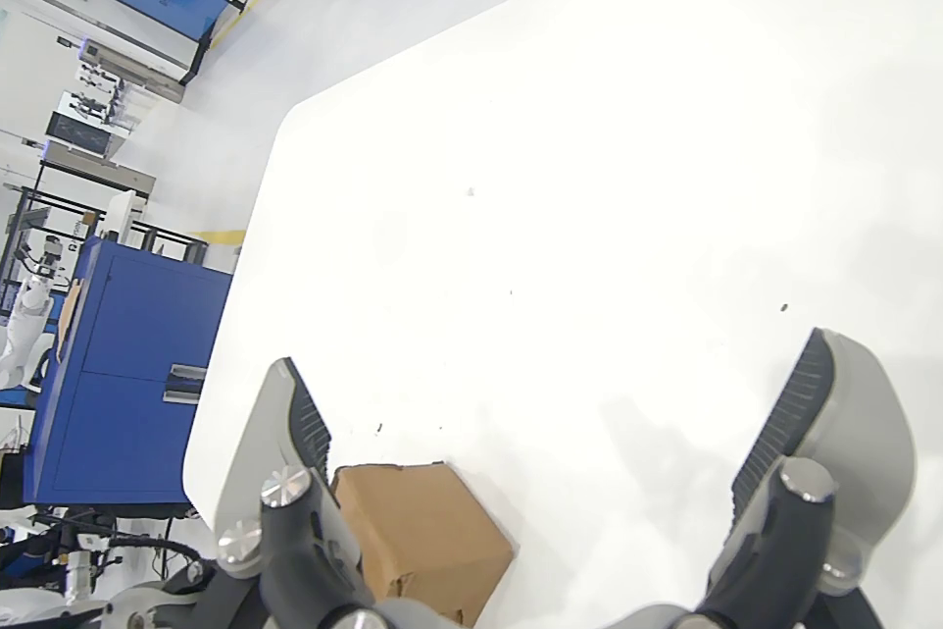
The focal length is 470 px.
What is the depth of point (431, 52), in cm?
46.4
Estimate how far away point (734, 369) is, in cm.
22.3
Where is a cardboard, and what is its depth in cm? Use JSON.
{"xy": [427, 538], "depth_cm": 23.7}
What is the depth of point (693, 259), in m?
0.248
